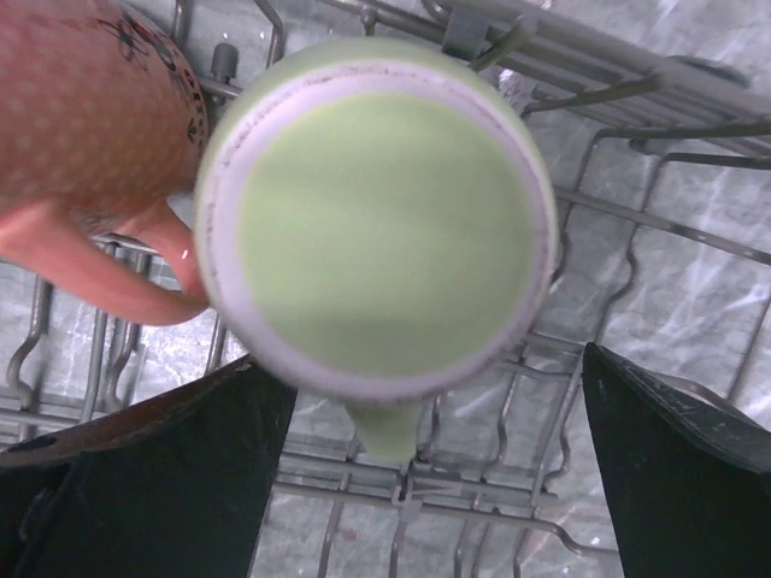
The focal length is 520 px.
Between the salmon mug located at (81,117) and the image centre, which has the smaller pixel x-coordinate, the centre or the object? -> The object
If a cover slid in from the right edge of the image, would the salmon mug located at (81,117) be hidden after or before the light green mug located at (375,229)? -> After
